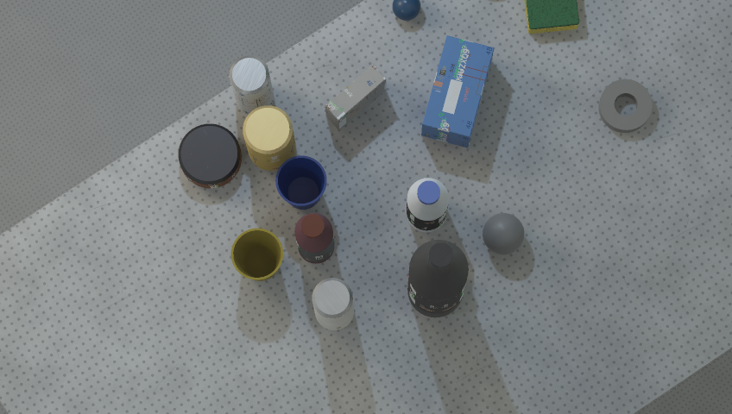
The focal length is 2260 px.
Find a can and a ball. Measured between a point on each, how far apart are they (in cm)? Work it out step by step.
Can: pixel (210, 155), depth ≈ 306.7 cm
Ball: pixel (503, 234), depth ≈ 302.3 cm
Gap across the image ≈ 41.0 cm
Depth gap = 306.7 - 302.3 = 4.4 cm
Total distance = √(gap across the image² + depth gap²) = √(41.0² + 4.4²) = 41.2 cm
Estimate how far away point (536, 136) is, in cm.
310.4
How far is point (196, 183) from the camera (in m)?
3.074
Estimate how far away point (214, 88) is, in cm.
403.7
